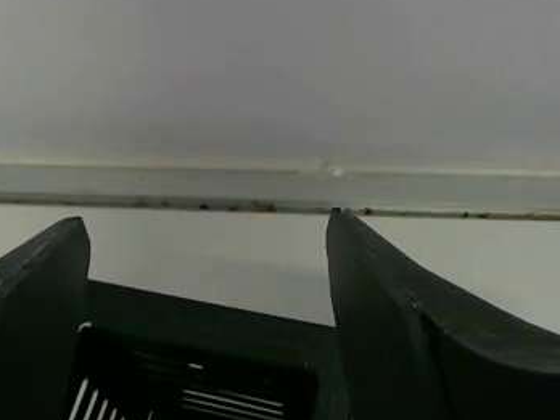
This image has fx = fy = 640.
Question: Is the black box at pixel 192,401 less than 25 centimeters away from the gripper tips or not? Write 1 for yes and 0 for no.
Answer: 1

